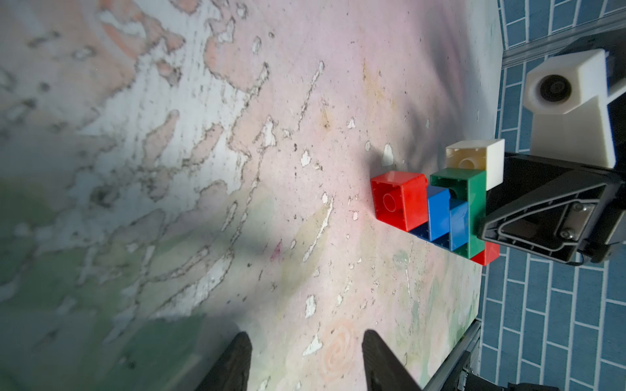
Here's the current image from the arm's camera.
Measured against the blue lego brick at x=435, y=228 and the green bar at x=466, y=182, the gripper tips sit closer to the blue lego brick.
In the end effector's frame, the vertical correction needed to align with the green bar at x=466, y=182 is 1.2 inches up.
